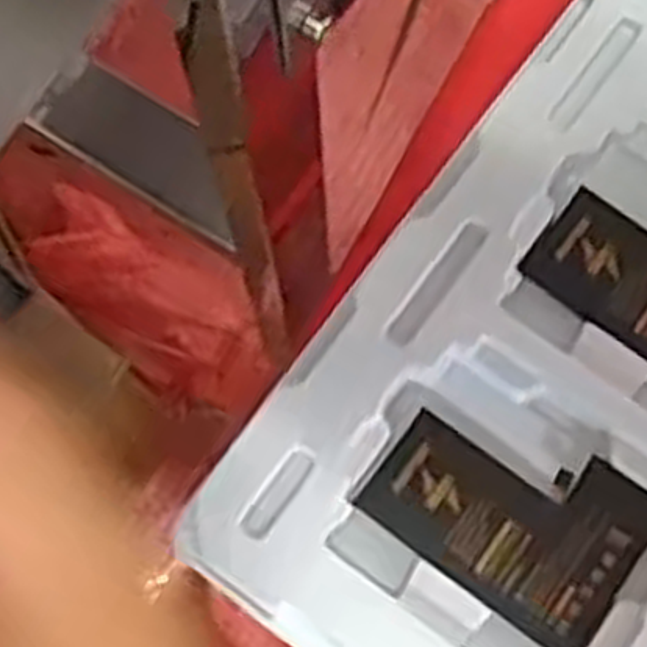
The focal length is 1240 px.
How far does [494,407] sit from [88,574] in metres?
0.26

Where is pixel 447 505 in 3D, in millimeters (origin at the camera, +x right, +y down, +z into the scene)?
(38, 56, 384)

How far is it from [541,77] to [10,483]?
0.30 metres

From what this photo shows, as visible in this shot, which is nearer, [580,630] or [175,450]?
[580,630]

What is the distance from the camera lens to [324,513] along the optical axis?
0.38 meters

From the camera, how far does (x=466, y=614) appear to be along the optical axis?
375 millimetres

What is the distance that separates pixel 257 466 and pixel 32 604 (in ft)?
0.77

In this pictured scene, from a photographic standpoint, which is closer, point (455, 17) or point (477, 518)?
point (477, 518)

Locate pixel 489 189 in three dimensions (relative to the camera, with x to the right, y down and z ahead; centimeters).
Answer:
(5.5, -4.4, 40.6)

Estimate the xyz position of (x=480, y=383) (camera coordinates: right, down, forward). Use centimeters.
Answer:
(5.1, 1.9, 40.0)

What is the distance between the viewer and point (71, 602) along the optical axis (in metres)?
0.15

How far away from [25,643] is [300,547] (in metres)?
0.24

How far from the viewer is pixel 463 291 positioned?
0.40 m

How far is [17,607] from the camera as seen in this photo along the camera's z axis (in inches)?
5.77

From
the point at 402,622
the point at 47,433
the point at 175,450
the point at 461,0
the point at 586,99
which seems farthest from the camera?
the point at 461,0

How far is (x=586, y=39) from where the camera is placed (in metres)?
0.42

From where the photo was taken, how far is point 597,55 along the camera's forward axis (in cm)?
41.7

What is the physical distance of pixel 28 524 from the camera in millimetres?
156

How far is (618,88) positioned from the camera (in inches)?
16.30

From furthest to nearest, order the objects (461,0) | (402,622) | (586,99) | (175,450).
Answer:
1. (461,0)
2. (175,450)
3. (586,99)
4. (402,622)

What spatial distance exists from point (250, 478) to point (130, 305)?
0.50 meters

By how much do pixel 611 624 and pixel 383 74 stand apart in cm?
70.6

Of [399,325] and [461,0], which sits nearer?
[399,325]
